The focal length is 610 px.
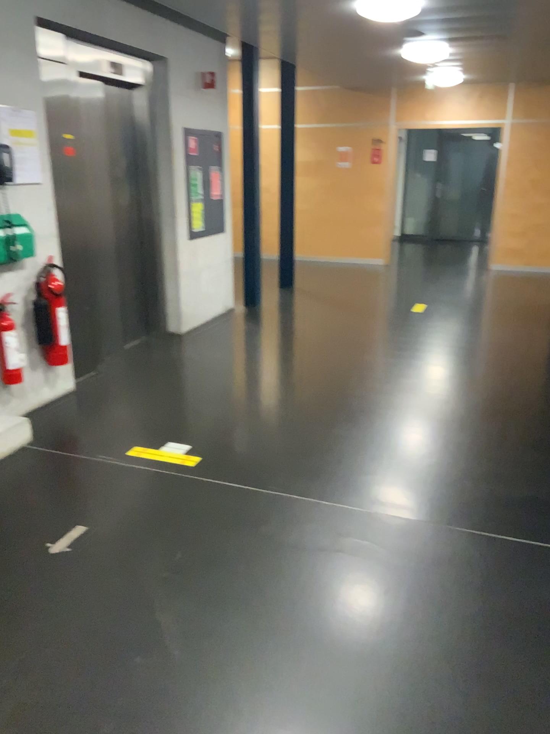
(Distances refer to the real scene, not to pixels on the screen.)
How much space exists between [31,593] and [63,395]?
76.7 inches

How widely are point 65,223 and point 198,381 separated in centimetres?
141

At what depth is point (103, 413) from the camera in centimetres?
378

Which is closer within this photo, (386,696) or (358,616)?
(386,696)

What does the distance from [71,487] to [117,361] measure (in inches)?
75.3

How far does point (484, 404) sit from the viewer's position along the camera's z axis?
396cm

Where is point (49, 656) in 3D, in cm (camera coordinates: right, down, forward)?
(-71, 94, 193)

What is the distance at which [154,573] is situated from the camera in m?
2.32

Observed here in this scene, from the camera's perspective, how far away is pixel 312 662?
190 cm

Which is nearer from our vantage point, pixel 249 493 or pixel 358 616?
pixel 358 616

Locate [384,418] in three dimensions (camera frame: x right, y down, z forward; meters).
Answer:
(0.67, 0.36, 3.73)

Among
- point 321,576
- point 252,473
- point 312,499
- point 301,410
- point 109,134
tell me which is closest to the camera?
point 321,576

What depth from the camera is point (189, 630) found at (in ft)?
6.67

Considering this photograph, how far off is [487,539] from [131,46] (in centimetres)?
397

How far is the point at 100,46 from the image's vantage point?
13.4 feet

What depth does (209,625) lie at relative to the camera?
2.06m

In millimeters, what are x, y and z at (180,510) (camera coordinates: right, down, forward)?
(-420, 681, 2748)

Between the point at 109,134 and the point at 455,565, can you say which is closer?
the point at 455,565

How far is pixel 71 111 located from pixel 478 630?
4079 mm

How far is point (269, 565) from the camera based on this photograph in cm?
237

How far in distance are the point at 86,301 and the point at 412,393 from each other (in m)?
2.45

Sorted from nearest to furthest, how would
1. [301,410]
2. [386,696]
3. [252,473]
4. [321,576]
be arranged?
[386,696] → [321,576] → [252,473] → [301,410]

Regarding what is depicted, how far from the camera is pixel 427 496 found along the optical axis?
9.41ft
